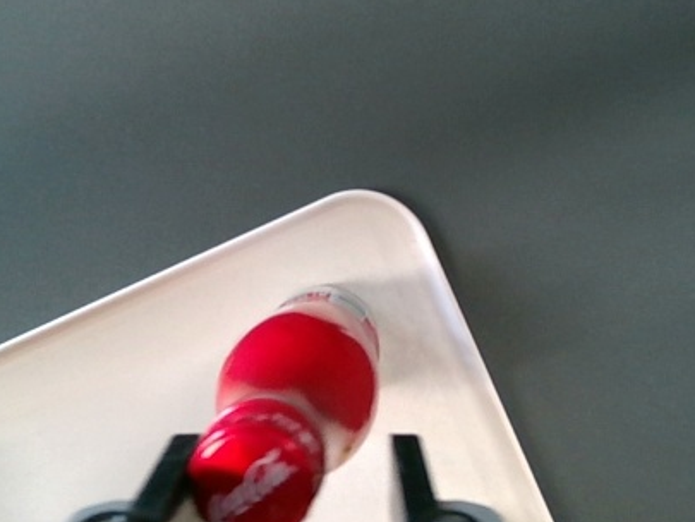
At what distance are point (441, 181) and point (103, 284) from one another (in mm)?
170

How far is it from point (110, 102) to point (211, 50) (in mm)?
56

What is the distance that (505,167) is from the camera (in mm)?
308

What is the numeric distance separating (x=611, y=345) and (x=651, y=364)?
0.065ft

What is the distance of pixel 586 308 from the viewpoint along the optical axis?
31.0 centimetres

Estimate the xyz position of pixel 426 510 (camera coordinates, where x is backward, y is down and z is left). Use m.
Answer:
(-0.116, 0.043, -0.014)

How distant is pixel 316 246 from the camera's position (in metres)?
0.313

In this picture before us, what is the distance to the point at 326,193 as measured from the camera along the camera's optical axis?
312 millimetres

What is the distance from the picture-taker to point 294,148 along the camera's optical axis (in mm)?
312

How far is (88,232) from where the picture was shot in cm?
31.9

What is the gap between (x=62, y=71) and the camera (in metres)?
0.316

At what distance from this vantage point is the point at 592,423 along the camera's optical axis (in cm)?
31.2

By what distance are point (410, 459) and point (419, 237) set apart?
175 mm

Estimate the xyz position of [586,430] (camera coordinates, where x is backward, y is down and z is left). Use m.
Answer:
(-0.313, 0.079, -0.111)
